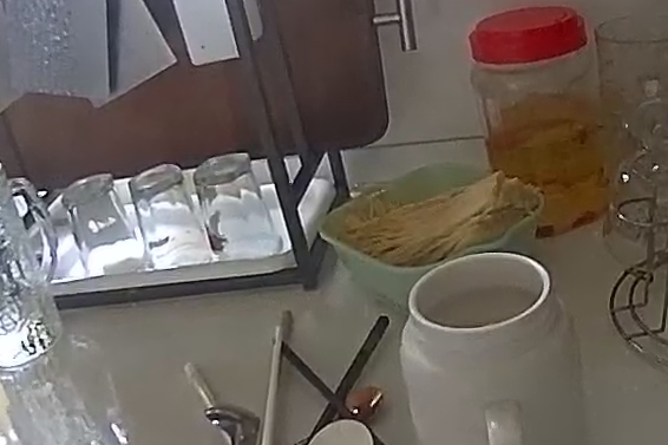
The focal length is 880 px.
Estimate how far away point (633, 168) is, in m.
0.585
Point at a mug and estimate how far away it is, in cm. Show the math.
Location: (488, 351)
Endpoints: (410, 410), (581, 374)
Apparent size = √((581 − 410)² + (410 − 374)²) = 175 px
Actual size ≈ 8.6 cm
Distance = focal length × actual size / apparent size = 880 × 8.6 / 175 = 43.2 cm
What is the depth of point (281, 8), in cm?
69.3
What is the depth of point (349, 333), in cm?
64.0
